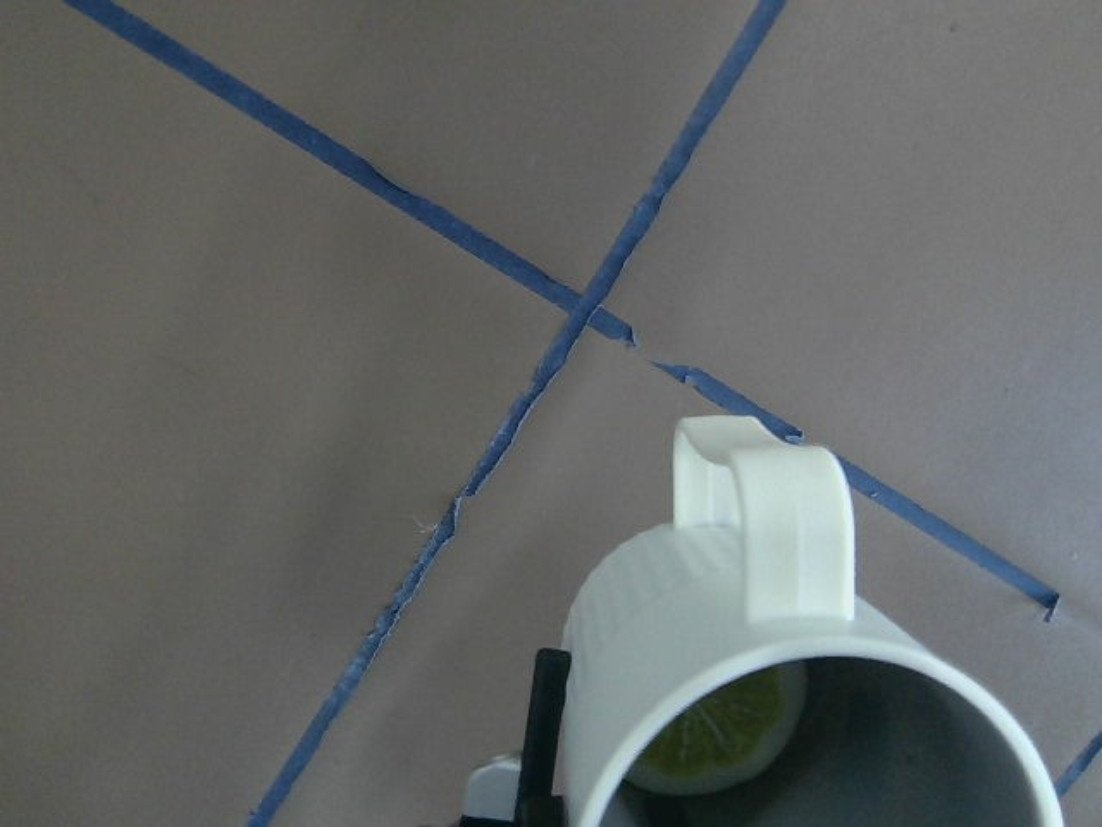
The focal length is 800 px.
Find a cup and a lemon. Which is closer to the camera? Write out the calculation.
Cup: at (736, 590), depth ≈ 16.3 cm
Lemon: at (729, 736), depth ≈ 20.2 cm
Compare the depths: 16.3 < 20.2
Closer: cup
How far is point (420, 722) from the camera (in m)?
0.411
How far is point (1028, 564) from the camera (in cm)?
42.3
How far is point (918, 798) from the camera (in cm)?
17.3
